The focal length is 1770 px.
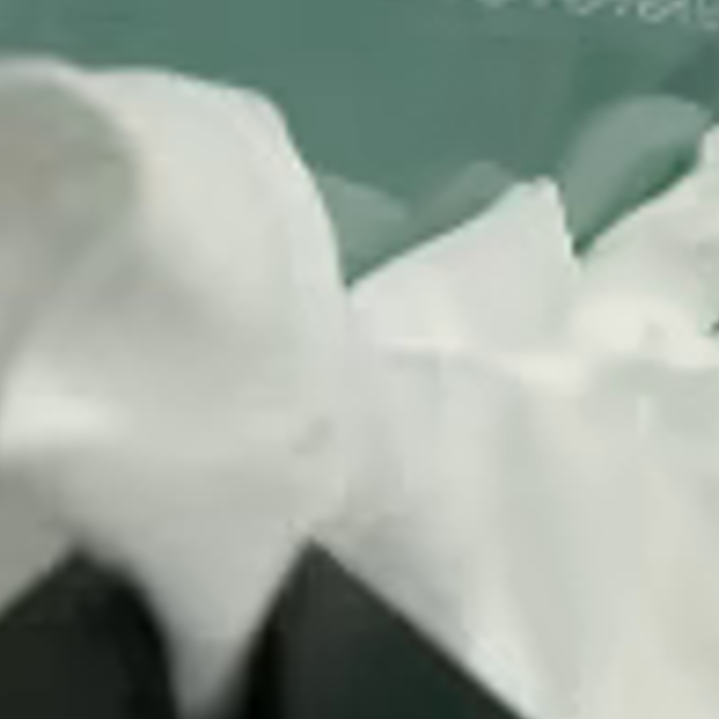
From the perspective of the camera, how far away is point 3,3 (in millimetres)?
198

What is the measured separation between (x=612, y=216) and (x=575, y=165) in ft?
0.091

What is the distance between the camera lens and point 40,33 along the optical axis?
0.673 feet

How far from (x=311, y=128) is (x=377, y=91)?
0.060 feet

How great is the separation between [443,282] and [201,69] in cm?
8.1

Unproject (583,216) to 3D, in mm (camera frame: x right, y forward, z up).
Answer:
(45, 363, 29)

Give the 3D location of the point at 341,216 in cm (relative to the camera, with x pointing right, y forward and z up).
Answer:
(-0.3, 27.9, 2.3)

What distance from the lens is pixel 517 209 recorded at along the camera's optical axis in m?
0.323

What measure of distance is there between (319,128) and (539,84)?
0.073 metres

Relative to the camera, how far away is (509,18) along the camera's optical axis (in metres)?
0.306

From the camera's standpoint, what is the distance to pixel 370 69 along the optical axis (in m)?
0.272

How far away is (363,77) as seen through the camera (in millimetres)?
271

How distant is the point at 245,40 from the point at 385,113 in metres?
0.045

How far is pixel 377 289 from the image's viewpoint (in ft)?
0.943

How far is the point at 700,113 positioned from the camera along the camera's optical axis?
40.0 centimetres

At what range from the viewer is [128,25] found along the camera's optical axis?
0.218 metres

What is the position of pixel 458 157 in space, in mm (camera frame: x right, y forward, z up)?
(17, 308, 35)
